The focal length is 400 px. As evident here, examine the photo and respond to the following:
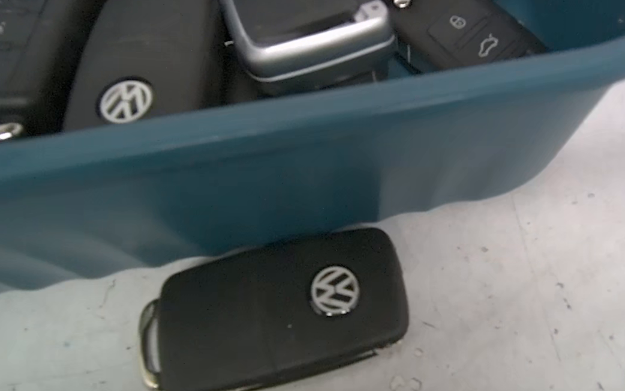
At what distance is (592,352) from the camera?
96 mm

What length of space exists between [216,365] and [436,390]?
5.4 cm

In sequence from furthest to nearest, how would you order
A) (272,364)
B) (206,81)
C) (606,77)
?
1. (206,81)
2. (272,364)
3. (606,77)

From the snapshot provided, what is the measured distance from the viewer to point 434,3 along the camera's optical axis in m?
0.135

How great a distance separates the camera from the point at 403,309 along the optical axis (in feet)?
0.303

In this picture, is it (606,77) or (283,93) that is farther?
(283,93)

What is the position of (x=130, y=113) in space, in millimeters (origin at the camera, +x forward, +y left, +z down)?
(104, 41, -17)

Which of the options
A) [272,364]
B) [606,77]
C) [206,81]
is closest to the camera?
[606,77]

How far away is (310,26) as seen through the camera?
111 mm

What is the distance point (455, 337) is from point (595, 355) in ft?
0.128

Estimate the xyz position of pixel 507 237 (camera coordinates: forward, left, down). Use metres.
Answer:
(0.113, -0.059, 0.012)

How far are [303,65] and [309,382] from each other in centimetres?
7.7

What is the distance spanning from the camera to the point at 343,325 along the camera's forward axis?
91 mm

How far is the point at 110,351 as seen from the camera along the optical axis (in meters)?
0.111

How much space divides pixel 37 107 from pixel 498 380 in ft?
0.434

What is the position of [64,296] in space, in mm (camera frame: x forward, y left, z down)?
(119, 65, 26)

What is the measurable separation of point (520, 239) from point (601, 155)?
1.68 inches

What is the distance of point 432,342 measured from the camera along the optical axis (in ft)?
0.336

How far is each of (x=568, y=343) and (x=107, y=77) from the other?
0.135 m

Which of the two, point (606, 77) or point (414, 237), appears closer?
point (606, 77)

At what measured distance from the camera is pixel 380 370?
100 millimetres

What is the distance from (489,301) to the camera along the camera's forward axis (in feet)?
0.347
